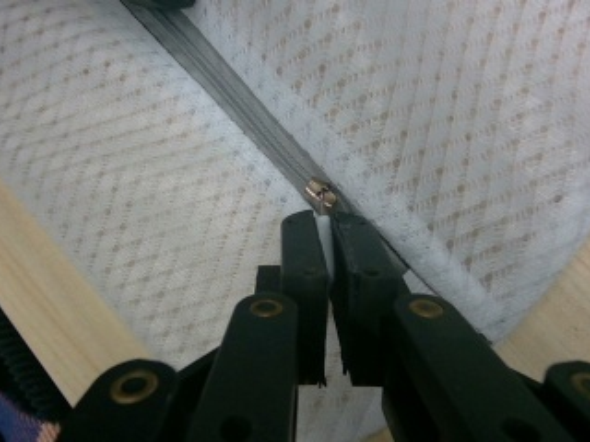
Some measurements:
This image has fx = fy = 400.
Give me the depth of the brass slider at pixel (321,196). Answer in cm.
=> 10.3
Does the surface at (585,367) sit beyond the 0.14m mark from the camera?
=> no
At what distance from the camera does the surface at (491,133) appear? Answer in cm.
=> 11.6
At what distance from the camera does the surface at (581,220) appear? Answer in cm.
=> 11.1
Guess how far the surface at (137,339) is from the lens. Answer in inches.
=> 5.0
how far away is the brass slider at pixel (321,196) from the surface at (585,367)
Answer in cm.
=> 6.3
